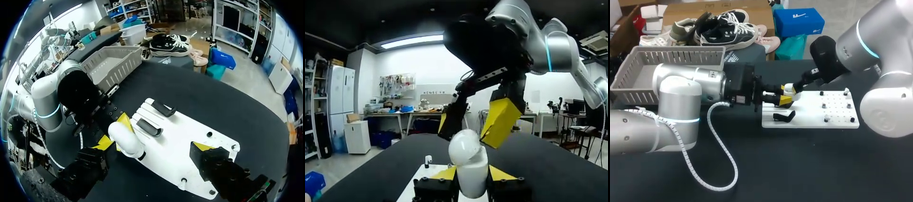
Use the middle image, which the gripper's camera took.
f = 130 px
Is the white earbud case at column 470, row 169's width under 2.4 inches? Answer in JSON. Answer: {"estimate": true}
